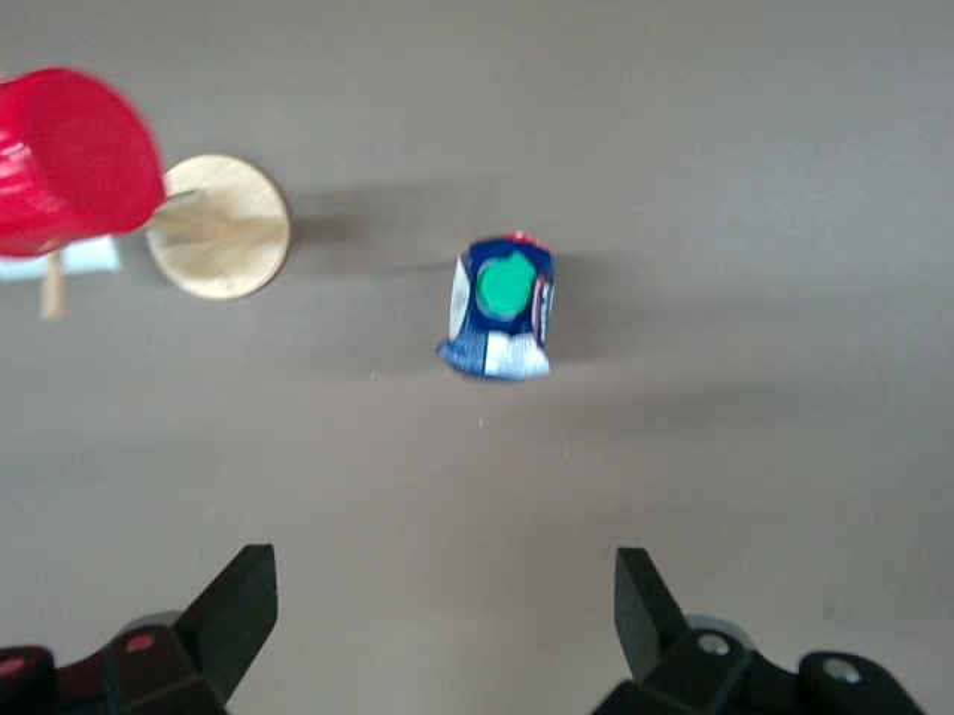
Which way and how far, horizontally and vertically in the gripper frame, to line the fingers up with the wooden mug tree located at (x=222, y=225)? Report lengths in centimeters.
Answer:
It's 21.0 cm to the left and 15.1 cm up.
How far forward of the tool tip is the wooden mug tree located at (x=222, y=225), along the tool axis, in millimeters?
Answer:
Estimated 338 mm.
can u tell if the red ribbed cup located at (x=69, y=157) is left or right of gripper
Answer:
Easy: left.
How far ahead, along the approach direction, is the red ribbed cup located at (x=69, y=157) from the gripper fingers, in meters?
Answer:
0.066 m more.
